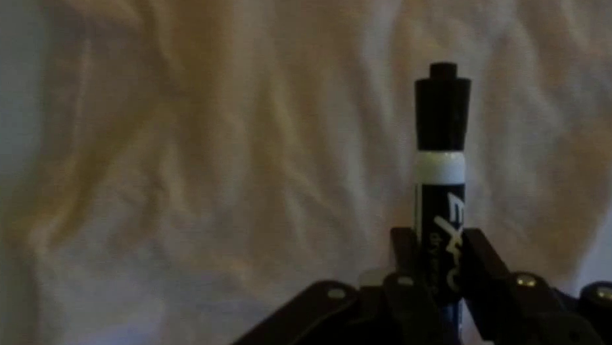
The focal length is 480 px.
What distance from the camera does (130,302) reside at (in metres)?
0.261

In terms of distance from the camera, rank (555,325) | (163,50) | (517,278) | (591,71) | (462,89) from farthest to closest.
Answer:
(163,50) > (591,71) > (462,89) > (517,278) > (555,325)

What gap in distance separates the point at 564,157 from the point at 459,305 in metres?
0.092

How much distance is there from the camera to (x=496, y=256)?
0.460ft

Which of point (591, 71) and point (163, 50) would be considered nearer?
point (591, 71)

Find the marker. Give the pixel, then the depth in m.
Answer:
(444, 119), 0.149 m

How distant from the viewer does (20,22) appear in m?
0.276

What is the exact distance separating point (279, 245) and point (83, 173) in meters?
0.115

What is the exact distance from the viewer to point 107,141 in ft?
0.864

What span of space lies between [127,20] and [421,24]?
0.147 metres

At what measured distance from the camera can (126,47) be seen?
257 mm

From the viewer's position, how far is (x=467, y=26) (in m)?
0.206

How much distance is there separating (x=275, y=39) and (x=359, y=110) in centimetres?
5.3

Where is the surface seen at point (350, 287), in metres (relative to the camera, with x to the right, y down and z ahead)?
(0.011, 0.029, 0.122)

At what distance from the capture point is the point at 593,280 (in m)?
0.198

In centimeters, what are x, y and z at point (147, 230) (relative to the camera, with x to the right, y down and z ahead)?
(-8.1, 3.0, 25.7)

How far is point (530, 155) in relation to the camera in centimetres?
20.2

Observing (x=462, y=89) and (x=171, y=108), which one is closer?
(x=462, y=89)
